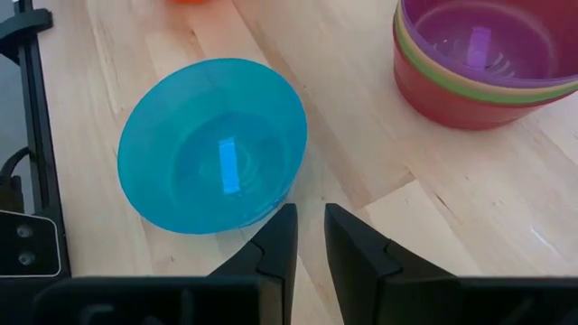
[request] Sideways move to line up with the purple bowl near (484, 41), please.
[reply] 140 mm right
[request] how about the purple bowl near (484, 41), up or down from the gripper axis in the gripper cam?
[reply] up
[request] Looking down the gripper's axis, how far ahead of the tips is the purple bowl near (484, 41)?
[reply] roughly 145 mm
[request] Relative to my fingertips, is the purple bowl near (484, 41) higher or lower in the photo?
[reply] higher
